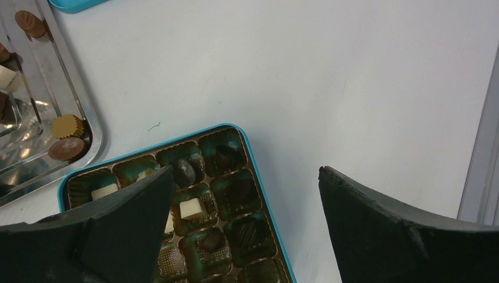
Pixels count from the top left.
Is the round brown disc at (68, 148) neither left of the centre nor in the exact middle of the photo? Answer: no
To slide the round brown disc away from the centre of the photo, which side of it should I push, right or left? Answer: right
